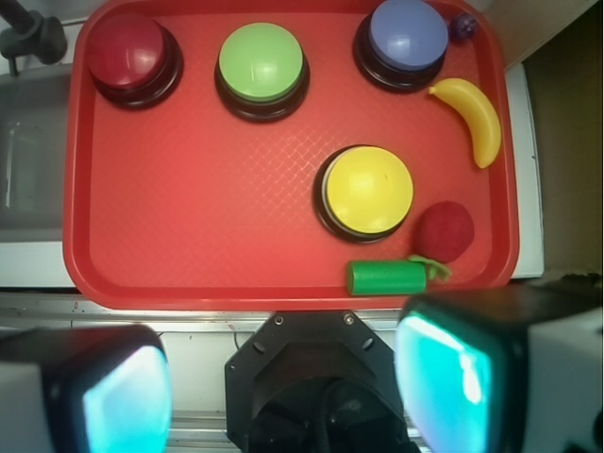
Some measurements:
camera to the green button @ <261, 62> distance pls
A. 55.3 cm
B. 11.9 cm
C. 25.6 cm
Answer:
C
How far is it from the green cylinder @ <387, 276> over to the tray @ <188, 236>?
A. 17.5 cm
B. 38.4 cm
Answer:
A
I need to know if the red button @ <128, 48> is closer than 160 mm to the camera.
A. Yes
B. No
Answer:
B
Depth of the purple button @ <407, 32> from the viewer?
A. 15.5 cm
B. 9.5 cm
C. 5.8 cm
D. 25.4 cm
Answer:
D
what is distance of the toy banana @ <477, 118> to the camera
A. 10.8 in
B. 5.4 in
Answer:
A
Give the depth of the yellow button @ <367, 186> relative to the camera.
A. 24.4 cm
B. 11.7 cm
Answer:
A
